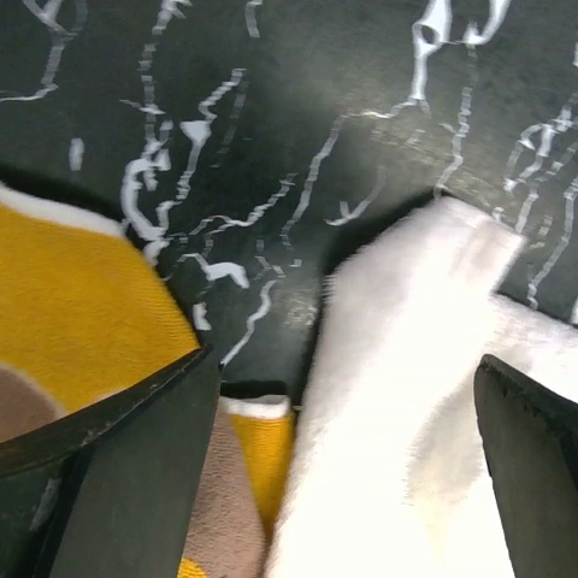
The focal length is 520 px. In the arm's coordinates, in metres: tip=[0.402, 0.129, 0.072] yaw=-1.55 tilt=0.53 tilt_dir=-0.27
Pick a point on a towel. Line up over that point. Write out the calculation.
Towel: at (390, 511)
Going straight down, the gripper lands at: (324, 295)
Error right in the image ≈ 0.021 m
Error up in the image ≈ -0.084 m
Image right, in the arm's axes = (cos(yaw), sin(yaw)) = (cos(-1.55), sin(-1.55)) = (0.021, -1.000)
Image up, in the arm's axes = (-sin(yaw), cos(yaw)) = (1.000, 0.021)
Move = error right × image right + error up × image up = 0.021 × (0.021, -1.000) + (-0.084) × (1.000, 0.021) = (-0.084, -0.023) m
Goal = tip + move = (0.402, 0.129) + (-0.084, -0.023) = (0.318, 0.106) m
Length of the move = √((-0.084)² + (-0.023)²) = 0.087 m
Already lined up (within 0.02 m)? 0.087 ≥ 0.02, so no
